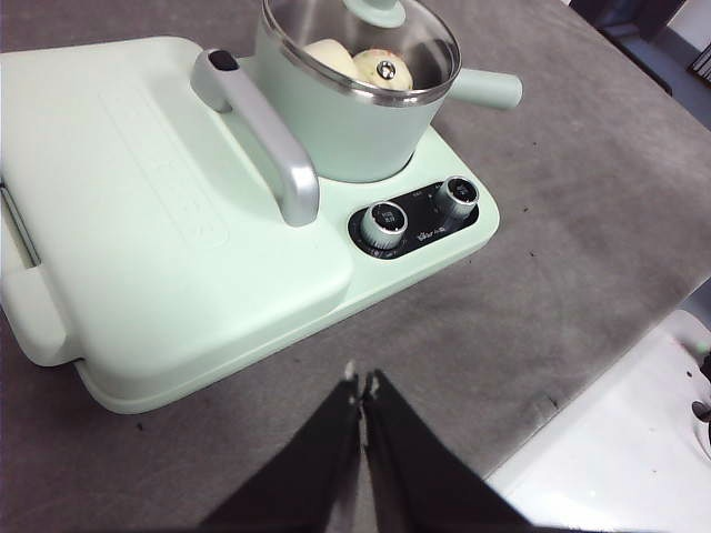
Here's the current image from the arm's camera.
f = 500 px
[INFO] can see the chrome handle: Yep
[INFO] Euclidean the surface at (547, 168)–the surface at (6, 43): 57.5 cm
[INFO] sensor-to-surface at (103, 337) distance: 25.7 cm
